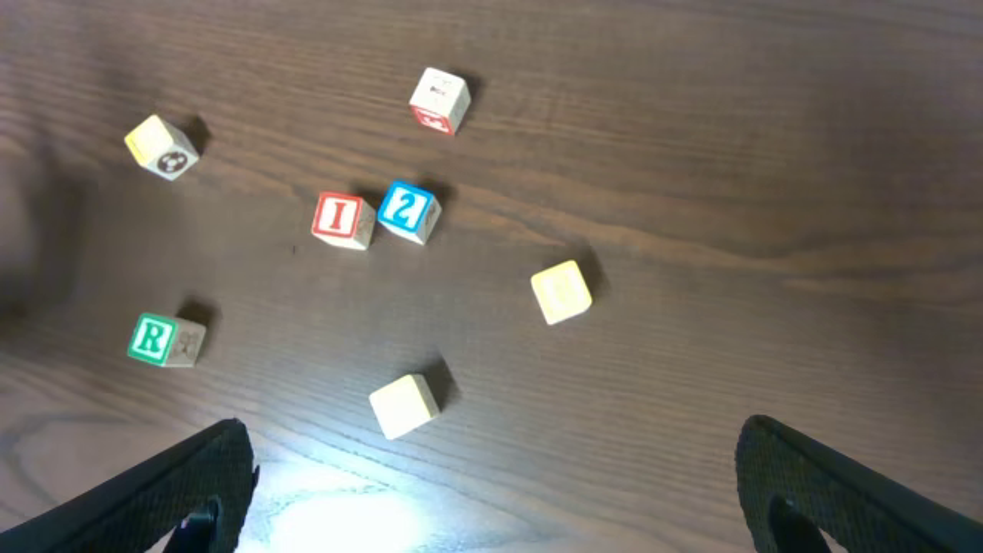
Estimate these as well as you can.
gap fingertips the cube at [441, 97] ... 29.2 centimeters
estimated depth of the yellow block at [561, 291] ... 30.5 centimeters
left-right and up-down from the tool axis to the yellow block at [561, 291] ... right by 4.4 centimeters; down by 6.5 centimeters
